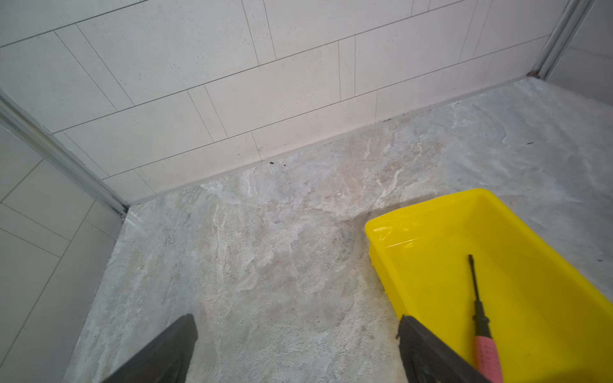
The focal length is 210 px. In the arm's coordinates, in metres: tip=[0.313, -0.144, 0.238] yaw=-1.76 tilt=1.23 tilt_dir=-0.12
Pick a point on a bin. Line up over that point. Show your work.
Bin: pixel (431, 238)
Where the gripper would land: (333, 381)
Error right in the picture ≈ 0.176 m
Error up in the picture ≈ 0.161 m
Picture right, in the arm's axes = (cos(yaw), sin(yaw)) = (cos(-1.76), sin(-1.76)) = (-0.188, -0.982)
Picture up, in the arm's axes = (-sin(yaw), cos(yaw)) = (0.982, -0.188)
Move = error right * picture right + error up * picture up = 0.176 * (-0.188, -0.982) + 0.161 * (0.982, -0.188) = (0.125, -0.203) m
Goal = tip + move = (0.313, -0.144) + (0.125, -0.203) = (0.438, -0.347) m
Distance to move = sqrt(0.125^2 + (-0.203)^2) = 0.238 m
Lined up to begin with (within 0.02 m)? 0.238 >= 0.02, so no
